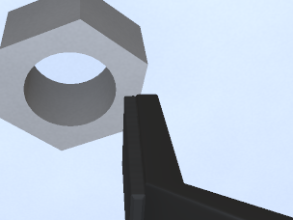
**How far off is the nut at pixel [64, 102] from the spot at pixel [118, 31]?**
2.6 centimetres

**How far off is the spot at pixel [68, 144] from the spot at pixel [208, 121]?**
4.3 centimetres

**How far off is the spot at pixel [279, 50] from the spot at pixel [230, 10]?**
1.9 centimetres

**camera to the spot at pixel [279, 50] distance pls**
13.2 centimetres

